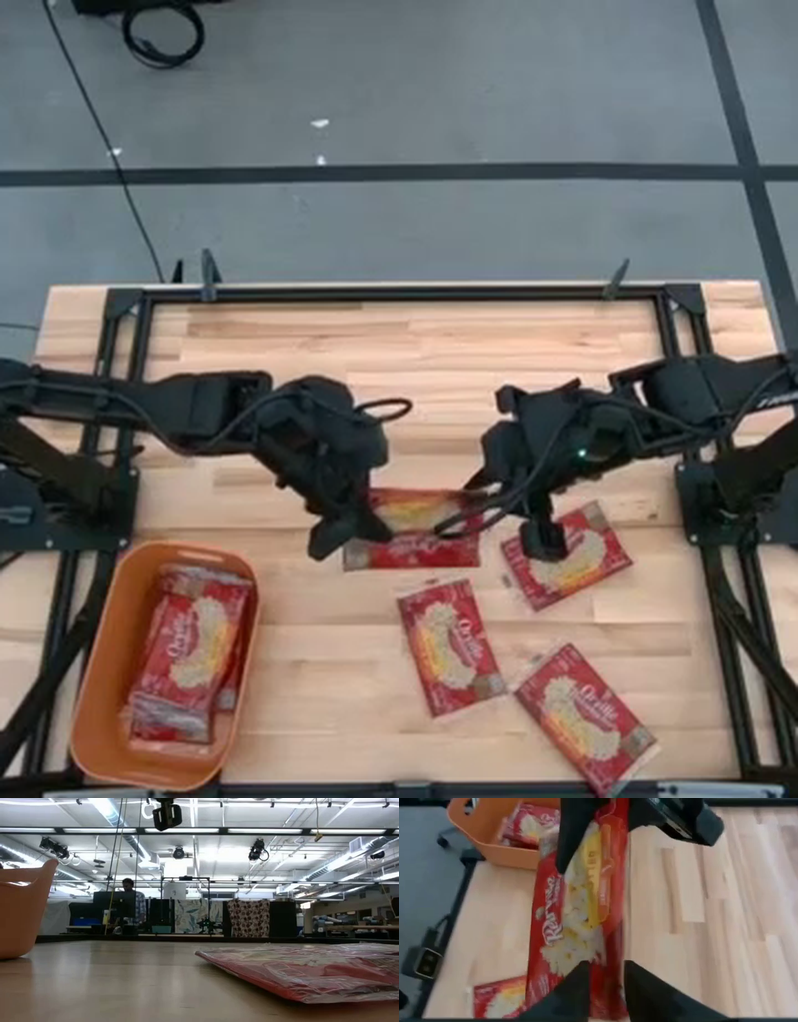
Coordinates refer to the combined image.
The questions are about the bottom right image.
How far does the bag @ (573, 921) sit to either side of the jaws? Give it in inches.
Left: 0.7 inches

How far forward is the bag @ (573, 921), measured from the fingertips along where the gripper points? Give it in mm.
34 millimeters

